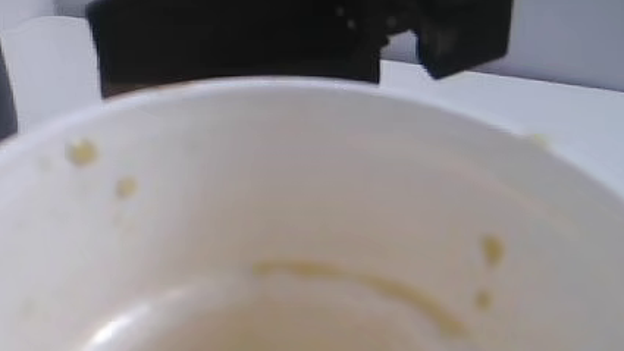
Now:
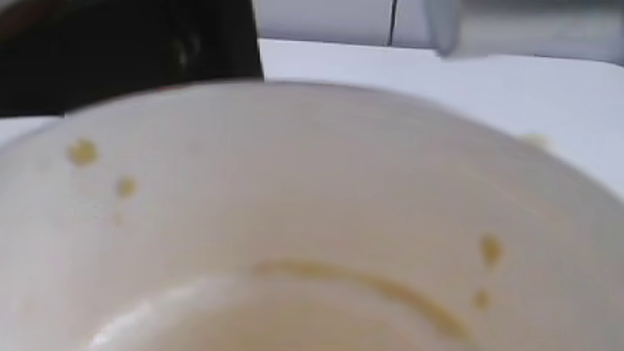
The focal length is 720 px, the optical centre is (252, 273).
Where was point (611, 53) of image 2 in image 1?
out of view
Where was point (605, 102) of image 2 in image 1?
out of view
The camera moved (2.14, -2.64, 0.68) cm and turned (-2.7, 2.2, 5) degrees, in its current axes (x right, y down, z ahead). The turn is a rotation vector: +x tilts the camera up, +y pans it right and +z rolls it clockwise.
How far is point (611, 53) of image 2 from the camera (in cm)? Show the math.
In image 1: out of view, so can't triangulate
Depth by eye ~ 57.8 cm
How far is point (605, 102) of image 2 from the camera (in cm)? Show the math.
In image 1: out of view, so can't triangulate
Depth by eye ~ 52.1 cm
